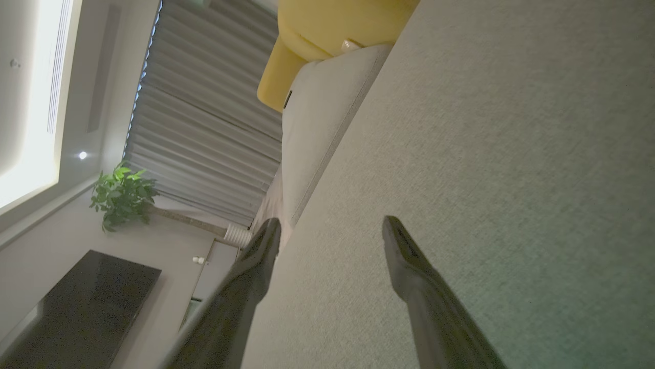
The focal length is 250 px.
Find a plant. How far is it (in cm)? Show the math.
Position in the image: (124, 192)
Edges: (116, 167), (128, 221)
Size in the image = √((128 - 116)² + (221 - 167)²) = 55 px
Physical size ≈ 70.2 cm
Depth = focal length × physical size / size in the image = 250 × 70.2 / 55 = 319.1 cm
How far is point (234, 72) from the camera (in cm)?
336.9
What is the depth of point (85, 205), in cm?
307.4
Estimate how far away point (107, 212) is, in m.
2.984
